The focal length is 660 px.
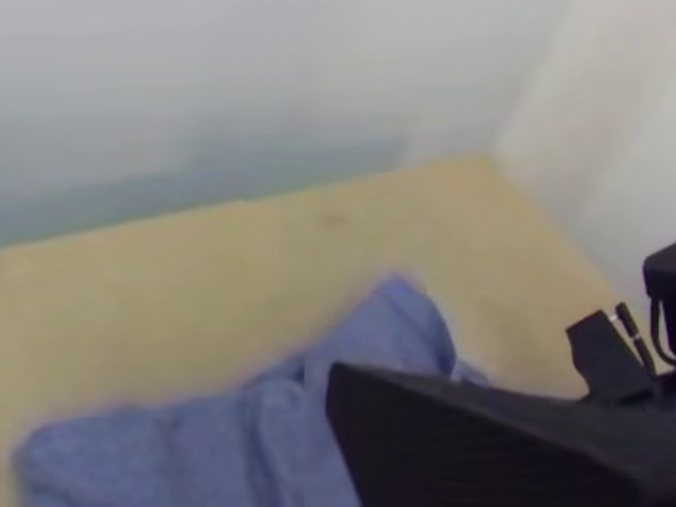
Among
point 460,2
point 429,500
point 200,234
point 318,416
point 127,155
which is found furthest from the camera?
point 460,2

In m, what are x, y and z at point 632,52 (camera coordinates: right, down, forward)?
(0.689, -0.418, 1.335)

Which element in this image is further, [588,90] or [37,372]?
[588,90]

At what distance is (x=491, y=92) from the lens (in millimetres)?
1004

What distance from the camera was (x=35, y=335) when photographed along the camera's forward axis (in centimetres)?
37.7

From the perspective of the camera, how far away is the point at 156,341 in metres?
0.418

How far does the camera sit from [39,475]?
1.007ft

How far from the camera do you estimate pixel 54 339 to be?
0.382 m

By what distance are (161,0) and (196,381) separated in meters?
0.304

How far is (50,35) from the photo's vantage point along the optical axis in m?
0.446

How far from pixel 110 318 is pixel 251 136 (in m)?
0.340

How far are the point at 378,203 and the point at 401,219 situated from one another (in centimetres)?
2.6

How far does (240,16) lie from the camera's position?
1.843 feet

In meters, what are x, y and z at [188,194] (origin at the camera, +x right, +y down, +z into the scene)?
(-0.161, -0.064, 0.700)

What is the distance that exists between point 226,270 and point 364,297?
0.114 meters

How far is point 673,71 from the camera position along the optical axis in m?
1.679

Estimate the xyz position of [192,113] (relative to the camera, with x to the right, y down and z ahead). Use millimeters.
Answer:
(-137, -135, 614)

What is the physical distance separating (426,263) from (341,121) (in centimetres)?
26.3

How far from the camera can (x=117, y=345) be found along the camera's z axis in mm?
401

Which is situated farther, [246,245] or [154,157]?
[154,157]

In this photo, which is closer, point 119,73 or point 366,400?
point 366,400

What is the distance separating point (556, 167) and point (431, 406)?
1521mm

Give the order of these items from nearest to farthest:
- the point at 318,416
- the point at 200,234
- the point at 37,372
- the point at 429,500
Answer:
the point at 429,500 → the point at 37,372 → the point at 318,416 → the point at 200,234
